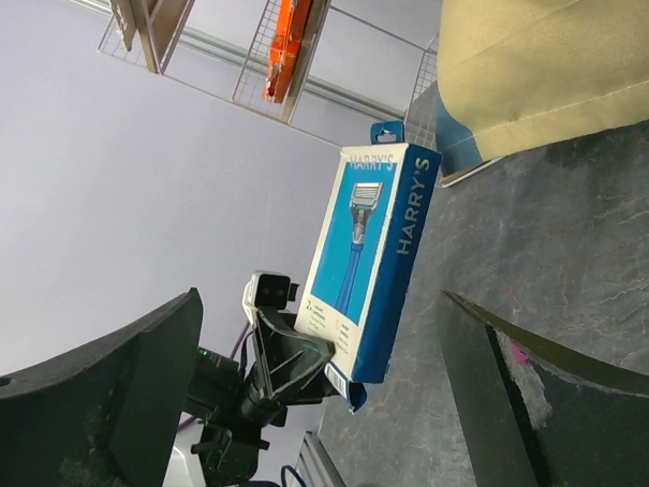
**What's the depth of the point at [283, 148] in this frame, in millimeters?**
920

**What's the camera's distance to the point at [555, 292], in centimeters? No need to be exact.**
34

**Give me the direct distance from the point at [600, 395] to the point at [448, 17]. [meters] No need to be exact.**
0.25

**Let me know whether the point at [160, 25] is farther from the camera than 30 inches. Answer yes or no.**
no

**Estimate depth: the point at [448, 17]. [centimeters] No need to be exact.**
25

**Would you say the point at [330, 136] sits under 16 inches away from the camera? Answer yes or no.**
no

